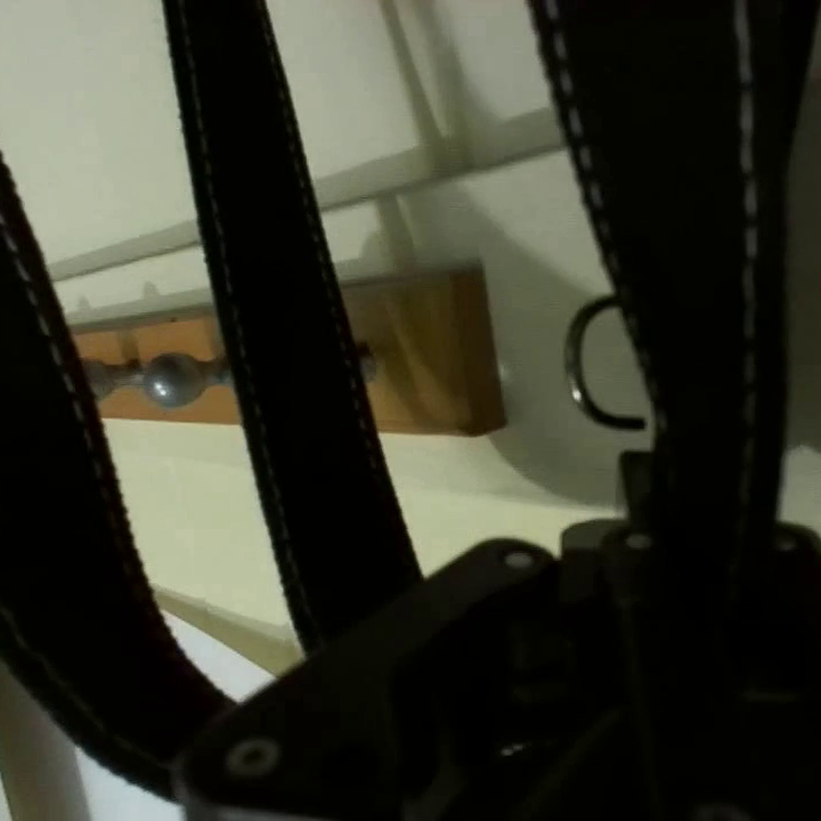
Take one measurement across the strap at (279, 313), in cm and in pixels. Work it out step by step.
True span ≈ 2.4 cm
Endpoints: (221, 329), (339, 297)
Apparent span = √((339 - 221)² + (329 - 297)²) = 122 px
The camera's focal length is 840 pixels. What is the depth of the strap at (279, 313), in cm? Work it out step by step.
Distance from the camera = focal length × true span / apparent span = 840 × 2.4 / 122 = 16.5 cm
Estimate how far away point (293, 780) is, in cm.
8.1
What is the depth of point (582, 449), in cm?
20.8
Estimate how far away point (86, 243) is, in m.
0.449
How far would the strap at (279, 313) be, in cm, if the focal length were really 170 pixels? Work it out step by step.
Distance from the camera = focal length × true span / apparent span = 170 × 2.4 / 122 = 3.3 cm
